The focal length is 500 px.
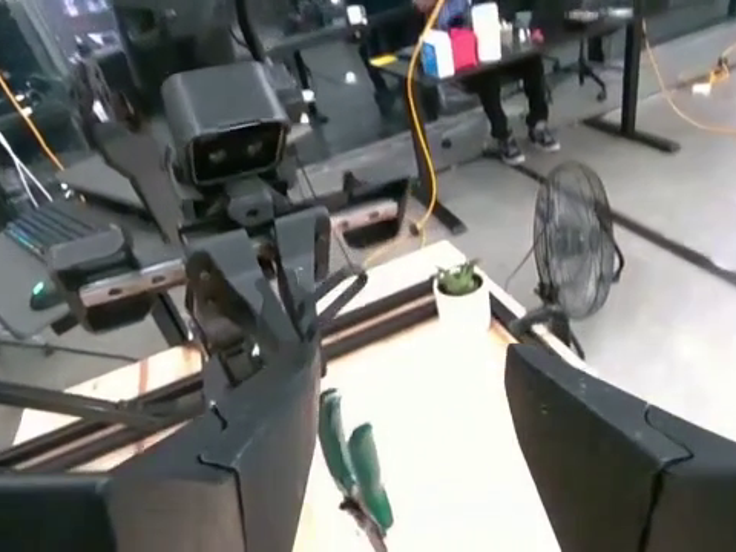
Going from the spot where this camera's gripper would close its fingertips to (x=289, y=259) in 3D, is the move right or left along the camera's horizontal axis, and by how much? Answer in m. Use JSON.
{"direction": "left", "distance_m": 0.051}

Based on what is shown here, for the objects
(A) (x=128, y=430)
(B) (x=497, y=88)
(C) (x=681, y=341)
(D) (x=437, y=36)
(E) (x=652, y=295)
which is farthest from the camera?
(B) (x=497, y=88)

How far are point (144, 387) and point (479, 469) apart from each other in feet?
1.737

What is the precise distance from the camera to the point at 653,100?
3.415m

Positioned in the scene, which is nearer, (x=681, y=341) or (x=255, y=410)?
(x=255, y=410)

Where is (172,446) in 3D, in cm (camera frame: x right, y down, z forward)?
(-2.5, 2.2, 6.3)

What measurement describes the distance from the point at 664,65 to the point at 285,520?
191.43 inches

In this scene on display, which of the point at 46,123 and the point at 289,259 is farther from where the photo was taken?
the point at 46,123

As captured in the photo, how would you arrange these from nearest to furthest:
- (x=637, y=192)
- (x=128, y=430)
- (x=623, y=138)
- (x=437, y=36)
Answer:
(x=128, y=430) → (x=437, y=36) → (x=637, y=192) → (x=623, y=138)

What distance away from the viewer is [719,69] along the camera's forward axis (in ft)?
11.563

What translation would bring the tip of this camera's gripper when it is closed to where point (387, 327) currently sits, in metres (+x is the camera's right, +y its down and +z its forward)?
(0.017, 0.060, 0.649)

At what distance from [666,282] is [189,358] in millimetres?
1851

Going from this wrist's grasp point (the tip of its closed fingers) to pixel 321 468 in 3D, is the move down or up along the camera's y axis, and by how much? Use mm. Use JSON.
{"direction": "down", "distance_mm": 210}

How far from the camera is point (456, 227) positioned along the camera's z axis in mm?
2606

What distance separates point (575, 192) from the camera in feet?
5.744

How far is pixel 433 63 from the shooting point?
7.242 feet

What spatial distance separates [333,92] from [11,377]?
274.5 centimetres

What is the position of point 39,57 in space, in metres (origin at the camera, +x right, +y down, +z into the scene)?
(-2.066, -1.371, 3.111)

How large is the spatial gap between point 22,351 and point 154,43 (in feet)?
9.333

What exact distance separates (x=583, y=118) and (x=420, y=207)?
4.820 feet

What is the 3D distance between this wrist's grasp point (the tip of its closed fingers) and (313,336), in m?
0.129

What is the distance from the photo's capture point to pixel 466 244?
245.7 cm

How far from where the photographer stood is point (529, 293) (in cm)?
202.8

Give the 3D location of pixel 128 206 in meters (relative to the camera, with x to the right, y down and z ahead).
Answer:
(-0.546, -0.159, 1.132)

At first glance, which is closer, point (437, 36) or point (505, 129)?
point (437, 36)

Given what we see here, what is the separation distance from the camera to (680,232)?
2174mm

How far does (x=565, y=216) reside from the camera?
5.624 feet
